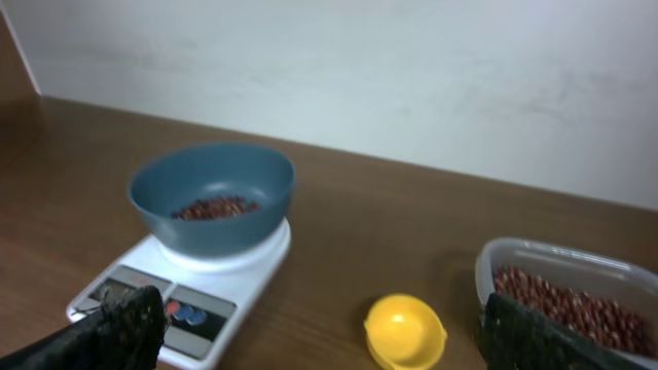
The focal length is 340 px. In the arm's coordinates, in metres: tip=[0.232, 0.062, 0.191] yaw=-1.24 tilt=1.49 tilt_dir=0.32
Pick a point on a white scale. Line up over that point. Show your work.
White scale: pixel (211, 288)
Going straight down, the gripper lands: below the image
Error right in the image ≈ -0.108 m
Error up in the image ≈ 0.166 m
Image right, in the arm's axes = (cos(yaw), sin(yaw)) = (cos(-1.24), sin(-1.24)) = (0.325, -0.946)
Image up, in the arm's axes = (-sin(yaw), cos(yaw)) = (0.946, 0.325)
Move = error right · image right + error up · image up = -0.108 · (0.325, -0.946) + 0.166 · (0.946, 0.325) = (0.122, 0.156) m
Goal = tip + move = (0.232, 0.062) + (0.122, 0.156) = (0.354, 0.218) m
Distance to move = √(0.122² + 0.156²) = 0.198 m
Lined up to begin with (within 0.02 m)? 0.198 ≥ 0.02, so no
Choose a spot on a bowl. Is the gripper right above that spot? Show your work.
Bowl: pixel (216, 170)
Going straight down, the gripper lands: below the image
Error right in the image ≈ -0.137 m
Error up in the image ≈ 0.312 m
Image right, in the arm's axes = (cos(yaw), sin(yaw)) = (cos(-1.24), sin(-1.24)) = (0.325, -0.946)
Image up, in the arm's axes = (-sin(yaw), cos(yaw)) = (0.946, 0.325)
Move = error right · image right + error up · image up = -0.137 · (0.325, -0.946) + 0.312 · (0.946, 0.325) = (0.251, 0.231) m
Goal = tip + move = (0.232, 0.062) + (0.251, 0.231) = (0.483, 0.293) m
Distance to move = √(0.251² + 0.231²) = 0.341 m
Lined up (within 0.02 m)? 0.341 ≥ 0.02, so no
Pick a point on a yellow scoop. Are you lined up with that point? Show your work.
Yellow scoop: pixel (407, 335)
Going straight down, the gripper lands: below the image
Error right in the image ≈ 0.080 m
Error up in the image ≈ 0.134 m
Image right, in the arm's axes = (cos(yaw), sin(yaw)) = (cos(-1.24), sin(-1.24)) = (0.325, -0.946)
Image up, in the arm's axes = (-sin(yaw), cos(yaw)) = (0.946, 0.325)
Move = error right · image right + error up · image up = 0.080 · (0.325, -0.946) + 0.134 · (0.946, 0.325) = (0.153, -0.032) m
Goal = tip + move = (0.232, 0.062) + (0.153, -0.032) = (0.385, 0.030) m
Distance to move = √(0.153² + (-0.032)²) = 0.156 m
Lined up (within 0.02 m)? 0.156 ≥ 0.02, so no
